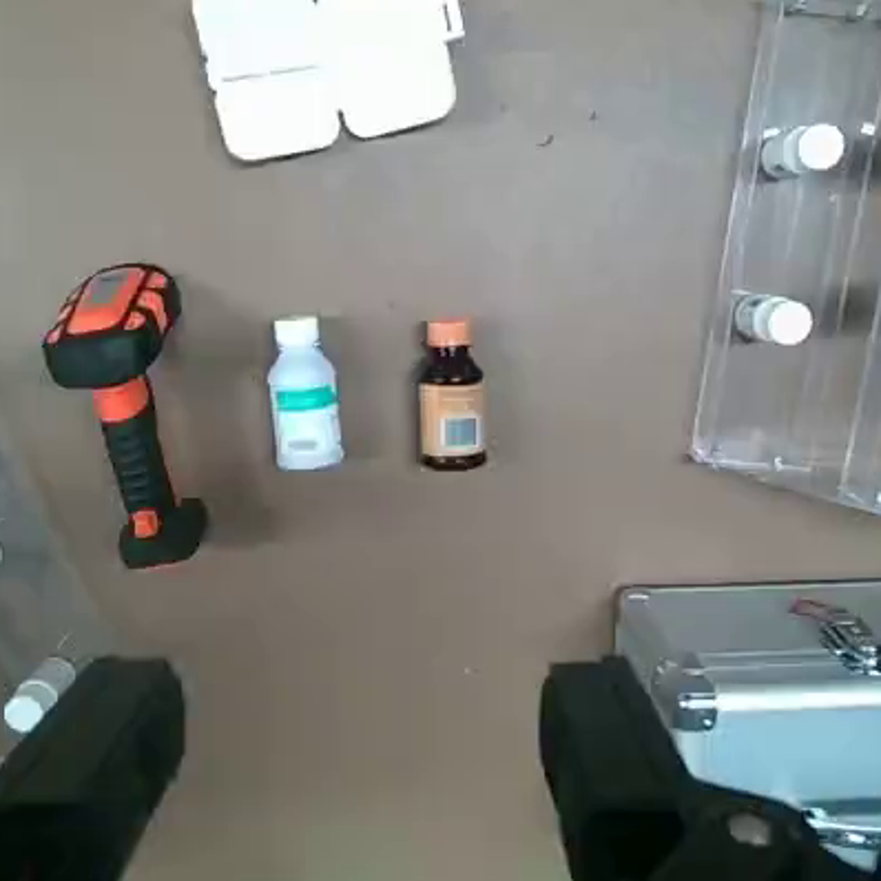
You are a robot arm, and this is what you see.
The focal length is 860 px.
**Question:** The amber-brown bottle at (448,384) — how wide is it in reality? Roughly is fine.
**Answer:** around 42 millimeters

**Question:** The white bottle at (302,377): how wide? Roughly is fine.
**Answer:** around 43 millimeters

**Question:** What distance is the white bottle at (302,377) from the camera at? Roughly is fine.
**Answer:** around 552 millimeters

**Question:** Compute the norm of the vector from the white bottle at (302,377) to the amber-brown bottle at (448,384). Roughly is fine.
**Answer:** around 94 millimeters

